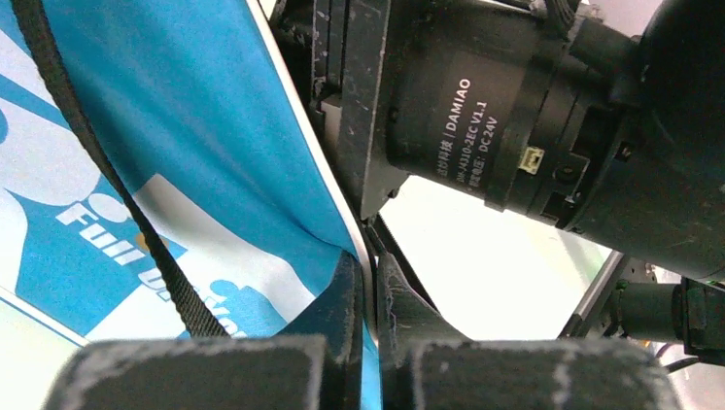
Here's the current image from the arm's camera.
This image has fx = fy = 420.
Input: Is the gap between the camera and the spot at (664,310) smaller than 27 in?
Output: Yes
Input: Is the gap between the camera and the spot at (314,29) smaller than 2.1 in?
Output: No
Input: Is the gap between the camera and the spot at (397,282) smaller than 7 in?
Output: Yes
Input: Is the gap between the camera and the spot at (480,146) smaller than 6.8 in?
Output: Yes
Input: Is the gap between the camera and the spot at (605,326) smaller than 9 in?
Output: No
